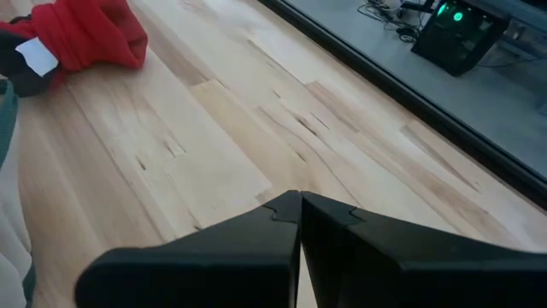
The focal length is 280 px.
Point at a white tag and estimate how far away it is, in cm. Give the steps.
Location: (40, 59)
Edge pixels: (27, 64), (46, 48)
Size in pixels = √((46 - 27)² + (64 - 48)²) = 25 px
Physical size ≈ 2.1 cm
Distance from the camera = focal length × physical size / size in pixels = 280 × 2.1 / 25 = 23.5 cm
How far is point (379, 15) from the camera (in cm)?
282.7
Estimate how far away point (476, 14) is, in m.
2.05
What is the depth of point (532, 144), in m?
1.89
